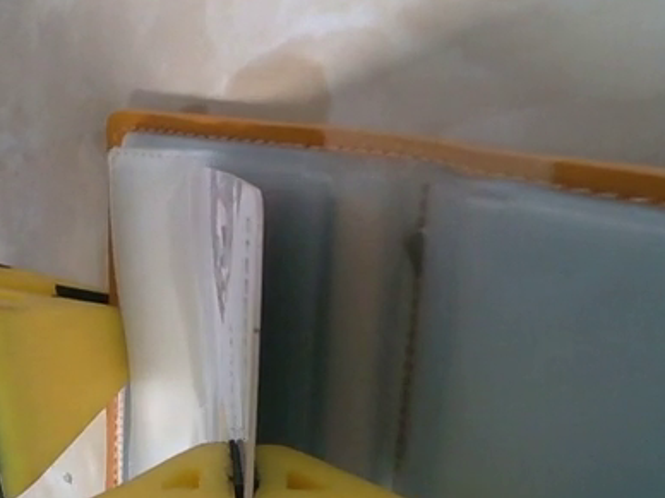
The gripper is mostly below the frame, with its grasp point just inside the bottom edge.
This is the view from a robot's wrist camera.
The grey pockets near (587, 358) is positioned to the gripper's right.
